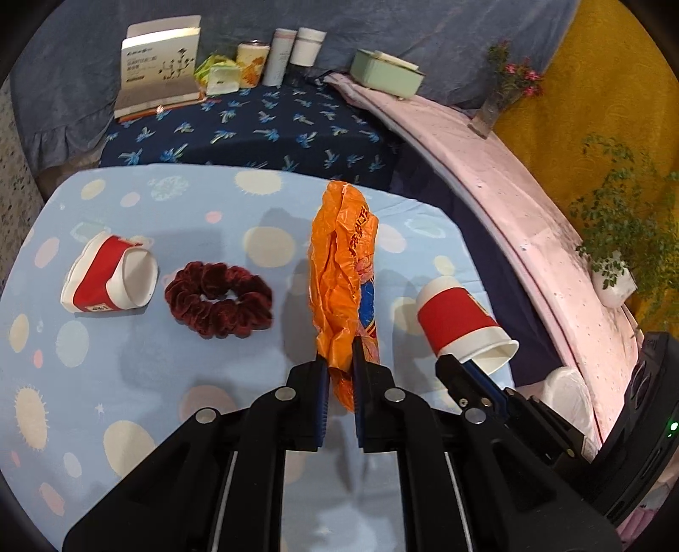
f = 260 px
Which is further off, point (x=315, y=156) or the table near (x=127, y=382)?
point (x=315, y=156)
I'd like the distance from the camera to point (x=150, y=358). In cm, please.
16.2 centimeters
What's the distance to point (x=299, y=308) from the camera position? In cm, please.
23.4 centimeters
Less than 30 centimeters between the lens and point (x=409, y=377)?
yes
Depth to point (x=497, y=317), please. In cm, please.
59.4 centimeters
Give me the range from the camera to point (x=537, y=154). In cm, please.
76.1 centimeters
